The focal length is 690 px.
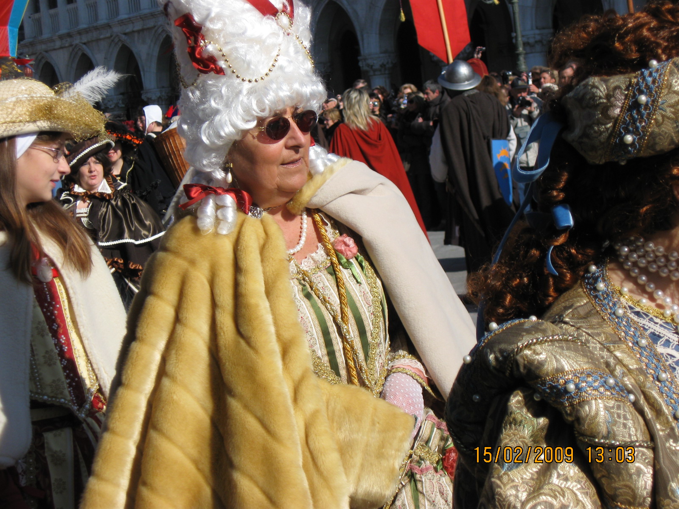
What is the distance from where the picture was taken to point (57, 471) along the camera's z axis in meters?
2.39

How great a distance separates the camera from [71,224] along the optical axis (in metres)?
2.66

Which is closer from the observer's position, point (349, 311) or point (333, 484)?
point (333, 484)

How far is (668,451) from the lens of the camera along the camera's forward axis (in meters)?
1.14

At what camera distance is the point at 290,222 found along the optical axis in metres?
2.31

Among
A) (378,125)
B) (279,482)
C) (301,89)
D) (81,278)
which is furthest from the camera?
(378,125)

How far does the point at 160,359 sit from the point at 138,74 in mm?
26600

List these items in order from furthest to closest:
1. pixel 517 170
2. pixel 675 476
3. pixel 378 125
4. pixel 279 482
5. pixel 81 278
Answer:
pixel 378 125 > pixel 81 278 > pixel 279 482 > pixel 517 170 > pixel 675 476

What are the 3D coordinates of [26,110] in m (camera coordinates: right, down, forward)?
(-1.10, -0.51, 2.43)

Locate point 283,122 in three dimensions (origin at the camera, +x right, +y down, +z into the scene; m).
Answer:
(-0.17, -0.40, 2.13)

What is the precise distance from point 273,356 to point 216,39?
0.96 m

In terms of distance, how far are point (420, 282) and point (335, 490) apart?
0.76 meters

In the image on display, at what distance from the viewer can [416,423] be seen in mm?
2131

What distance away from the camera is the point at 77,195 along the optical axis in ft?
14.4

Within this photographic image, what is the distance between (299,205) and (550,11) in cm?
1410

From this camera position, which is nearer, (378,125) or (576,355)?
(576,355)

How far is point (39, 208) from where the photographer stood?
8.58ft

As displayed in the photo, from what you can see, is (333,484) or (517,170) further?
(333,484)

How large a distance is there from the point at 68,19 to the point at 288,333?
28849mm

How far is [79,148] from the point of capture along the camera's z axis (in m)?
4.29

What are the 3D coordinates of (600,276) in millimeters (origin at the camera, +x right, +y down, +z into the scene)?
(511, 43, 1359)

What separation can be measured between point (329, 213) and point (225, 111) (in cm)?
48

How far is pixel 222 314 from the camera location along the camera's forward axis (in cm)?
190
